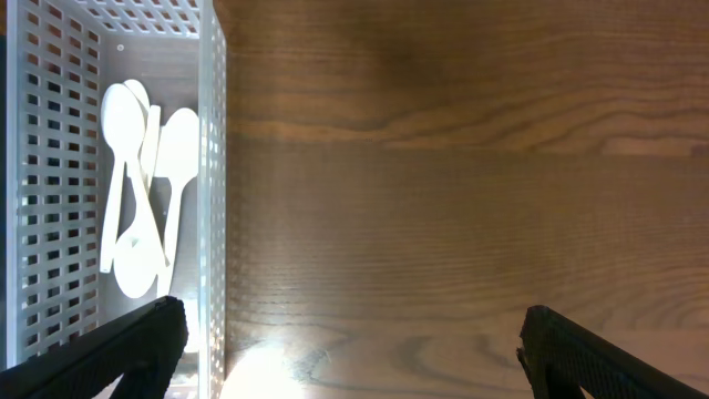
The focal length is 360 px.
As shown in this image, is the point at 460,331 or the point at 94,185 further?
the point at 460,331

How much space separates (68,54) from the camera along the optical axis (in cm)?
27.1

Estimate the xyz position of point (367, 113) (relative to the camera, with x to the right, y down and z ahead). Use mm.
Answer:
(15, -79, 338)

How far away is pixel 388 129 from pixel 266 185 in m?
0.125

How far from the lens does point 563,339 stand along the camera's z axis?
7.8 centimetres

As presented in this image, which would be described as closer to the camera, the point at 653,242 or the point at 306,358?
the point at 306,358

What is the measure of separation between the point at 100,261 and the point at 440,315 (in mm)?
313

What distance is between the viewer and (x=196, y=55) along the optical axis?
1.050 feet

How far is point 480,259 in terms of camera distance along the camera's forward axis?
35.1 centimetres

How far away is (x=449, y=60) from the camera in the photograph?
34.4 cm

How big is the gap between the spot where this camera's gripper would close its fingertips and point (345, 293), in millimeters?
250

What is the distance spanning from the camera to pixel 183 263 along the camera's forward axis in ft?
1.054

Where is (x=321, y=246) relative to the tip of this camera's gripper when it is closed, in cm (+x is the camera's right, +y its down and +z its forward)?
(-2.7, 1.1, 24.1)

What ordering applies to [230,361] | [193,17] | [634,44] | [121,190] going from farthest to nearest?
[634,44] → [230,361] → [121,190] → [193,17]

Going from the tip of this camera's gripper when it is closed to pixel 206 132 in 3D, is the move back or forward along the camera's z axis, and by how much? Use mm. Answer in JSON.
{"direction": "forward", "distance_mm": 150}

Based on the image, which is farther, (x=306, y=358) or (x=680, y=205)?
(x=680, y=205)

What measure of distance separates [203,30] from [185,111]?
0.092 m

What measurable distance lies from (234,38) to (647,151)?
1.389ft

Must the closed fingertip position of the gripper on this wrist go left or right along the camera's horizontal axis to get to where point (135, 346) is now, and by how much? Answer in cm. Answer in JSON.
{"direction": "left", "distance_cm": 4.6}

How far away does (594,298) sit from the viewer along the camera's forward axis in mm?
362

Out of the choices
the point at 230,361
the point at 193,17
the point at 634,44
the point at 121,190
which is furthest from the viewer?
the point at 634,44

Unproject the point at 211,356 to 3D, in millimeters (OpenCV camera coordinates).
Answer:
(-108, 123, 276)

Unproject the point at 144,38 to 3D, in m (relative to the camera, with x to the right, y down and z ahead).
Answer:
(-0.183, -0.141, 0.315)

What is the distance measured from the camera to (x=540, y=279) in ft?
1.170

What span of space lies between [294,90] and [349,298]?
0.201 meters

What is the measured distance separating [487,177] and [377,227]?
119mm

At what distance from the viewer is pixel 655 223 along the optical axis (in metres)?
0.367
